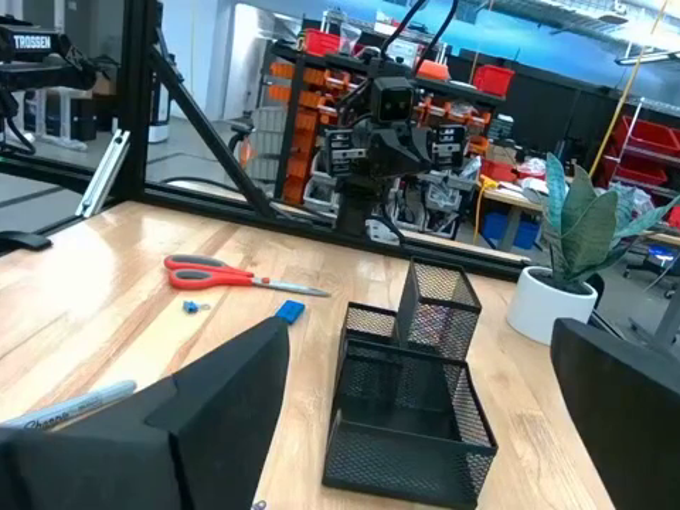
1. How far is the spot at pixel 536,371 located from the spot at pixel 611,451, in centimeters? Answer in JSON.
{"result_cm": 44.5}
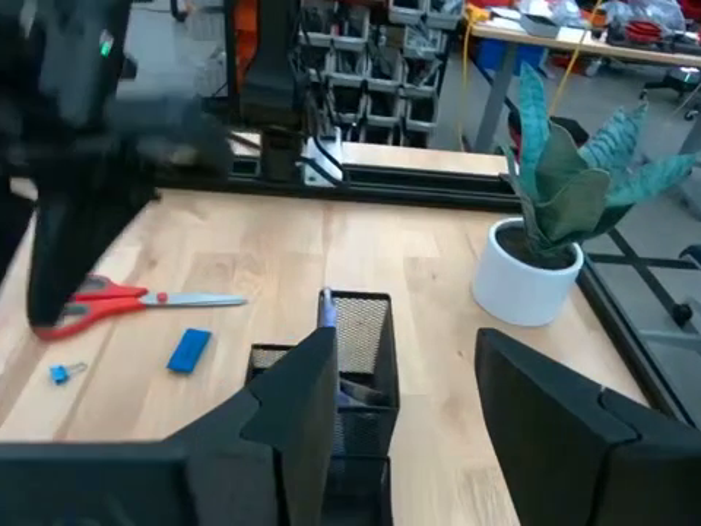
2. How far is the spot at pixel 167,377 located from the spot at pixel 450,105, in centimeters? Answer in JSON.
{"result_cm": 284.4}
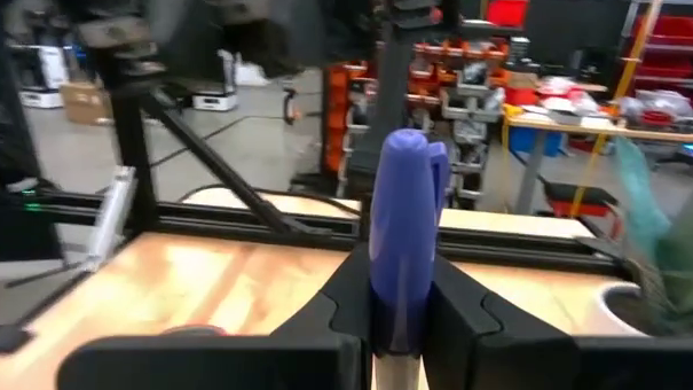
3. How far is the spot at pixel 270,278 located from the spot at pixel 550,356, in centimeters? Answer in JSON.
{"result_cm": 46.9}
